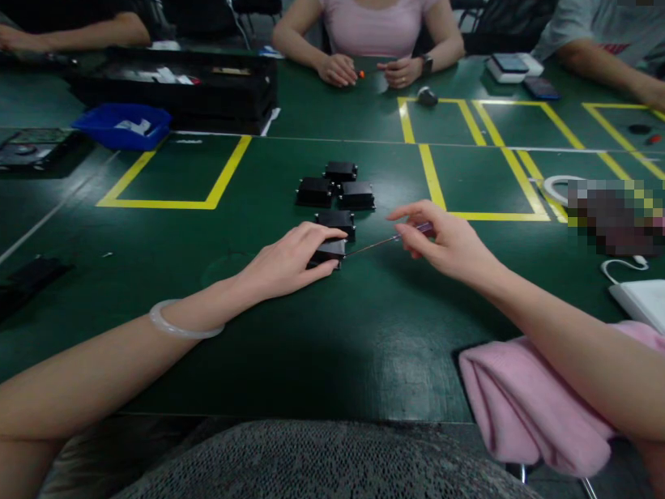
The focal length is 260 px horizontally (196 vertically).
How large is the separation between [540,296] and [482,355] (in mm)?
96

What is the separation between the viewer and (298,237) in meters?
0.298

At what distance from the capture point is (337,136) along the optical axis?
0.553 metres

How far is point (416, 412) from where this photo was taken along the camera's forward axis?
24.7cm

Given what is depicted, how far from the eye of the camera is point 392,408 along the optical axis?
0.819 ft

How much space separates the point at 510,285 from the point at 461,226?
0.083 meters

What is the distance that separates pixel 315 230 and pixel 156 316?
0.189 meters

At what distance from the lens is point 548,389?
0.209 metres

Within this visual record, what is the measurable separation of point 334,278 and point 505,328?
0.707 ft

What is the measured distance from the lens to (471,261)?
228 mm

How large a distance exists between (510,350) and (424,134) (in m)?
0.559

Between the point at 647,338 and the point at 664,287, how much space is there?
11.0 cm

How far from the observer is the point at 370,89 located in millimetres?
694

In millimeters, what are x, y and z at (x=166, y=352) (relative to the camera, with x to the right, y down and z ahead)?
(-152, 126, 246)

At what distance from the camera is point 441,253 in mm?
236

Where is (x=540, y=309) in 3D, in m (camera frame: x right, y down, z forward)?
(0.182, 0.070, 0.209)

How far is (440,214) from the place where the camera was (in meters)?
0.235

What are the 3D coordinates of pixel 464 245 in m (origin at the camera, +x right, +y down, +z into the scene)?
(0.123, -0.005, 0.230)
